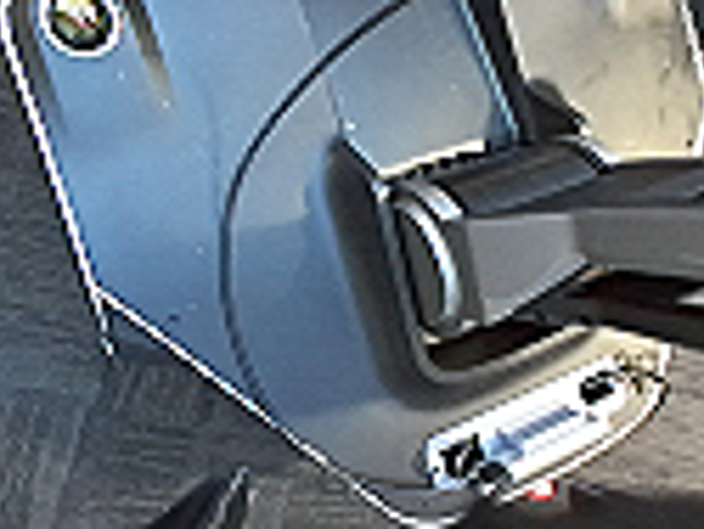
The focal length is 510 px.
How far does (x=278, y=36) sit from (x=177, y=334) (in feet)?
0.846

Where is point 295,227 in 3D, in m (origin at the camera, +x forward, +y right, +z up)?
(0.417, -0.047, 0.030)

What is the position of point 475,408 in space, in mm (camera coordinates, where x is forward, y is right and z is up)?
(471, 113, -132)

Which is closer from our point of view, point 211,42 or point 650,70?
point 211,42

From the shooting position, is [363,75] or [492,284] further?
[363,75]

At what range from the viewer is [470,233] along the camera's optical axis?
341 mm

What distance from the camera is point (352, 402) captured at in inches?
16.85

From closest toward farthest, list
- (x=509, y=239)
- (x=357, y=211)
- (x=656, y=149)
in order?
1. (x=509, y=239)
2. (x=357, y=211)
3. (x=656, y=149)

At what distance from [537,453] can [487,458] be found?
0.044m

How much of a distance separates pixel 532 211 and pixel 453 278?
7.3cm

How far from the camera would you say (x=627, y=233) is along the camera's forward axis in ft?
0.886

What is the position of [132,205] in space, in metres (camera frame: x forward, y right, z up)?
(0.372, -0.167, 0.045)

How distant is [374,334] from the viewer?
1.432 feet

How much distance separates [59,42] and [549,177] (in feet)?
1.249

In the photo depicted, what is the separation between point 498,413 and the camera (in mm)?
478

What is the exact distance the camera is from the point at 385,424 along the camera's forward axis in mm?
438

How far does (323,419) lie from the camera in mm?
418

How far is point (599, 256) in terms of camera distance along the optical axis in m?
0.284

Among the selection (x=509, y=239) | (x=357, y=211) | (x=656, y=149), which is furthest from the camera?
(x=656, y=149)

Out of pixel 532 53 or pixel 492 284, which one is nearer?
pixel 492 284

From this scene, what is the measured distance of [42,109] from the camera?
1.154ft

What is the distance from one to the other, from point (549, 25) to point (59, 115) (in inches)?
18.00

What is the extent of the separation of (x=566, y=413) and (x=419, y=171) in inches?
10.57
